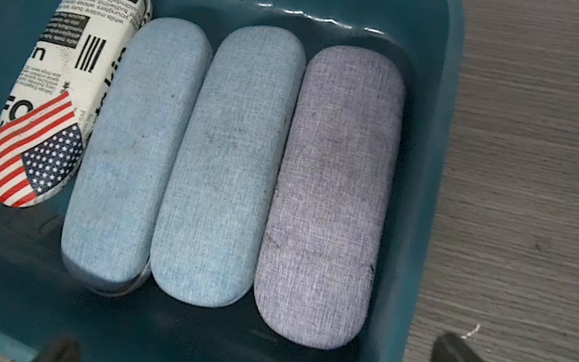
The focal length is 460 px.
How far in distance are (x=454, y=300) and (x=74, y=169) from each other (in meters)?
0.234

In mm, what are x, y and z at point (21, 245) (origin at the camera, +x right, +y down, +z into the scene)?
(-174, 37, 297)

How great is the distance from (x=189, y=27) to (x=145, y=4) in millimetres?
46

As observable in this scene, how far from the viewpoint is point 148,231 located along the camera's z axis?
0.840ft

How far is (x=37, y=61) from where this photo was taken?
0.922 ft

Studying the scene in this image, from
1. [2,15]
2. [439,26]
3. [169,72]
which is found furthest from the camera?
[2,15]

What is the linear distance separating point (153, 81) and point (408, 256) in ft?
0.558

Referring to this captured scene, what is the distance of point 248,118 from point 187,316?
0.371ft

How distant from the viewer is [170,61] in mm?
269

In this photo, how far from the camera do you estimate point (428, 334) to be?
0.271 metres

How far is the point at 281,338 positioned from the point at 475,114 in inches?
6.77

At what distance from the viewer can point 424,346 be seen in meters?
0.270

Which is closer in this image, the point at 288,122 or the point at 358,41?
the point at 288,122

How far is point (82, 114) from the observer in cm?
27.2

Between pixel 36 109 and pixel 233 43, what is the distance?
129 millimetres

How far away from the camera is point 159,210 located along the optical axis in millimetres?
259

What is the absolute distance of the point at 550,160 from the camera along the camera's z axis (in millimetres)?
281

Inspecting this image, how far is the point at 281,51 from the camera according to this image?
262 millimetres

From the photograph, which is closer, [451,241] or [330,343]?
[330,343]

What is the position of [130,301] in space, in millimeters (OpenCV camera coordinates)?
(-95, 64, 280)

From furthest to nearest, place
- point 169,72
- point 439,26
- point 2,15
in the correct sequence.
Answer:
point 2,15 → point 169,72 → point 439,26

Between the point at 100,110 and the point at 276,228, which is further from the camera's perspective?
the point at 100,110

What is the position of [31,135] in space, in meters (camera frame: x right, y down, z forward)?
(-0.158, -0.026, 0.269)
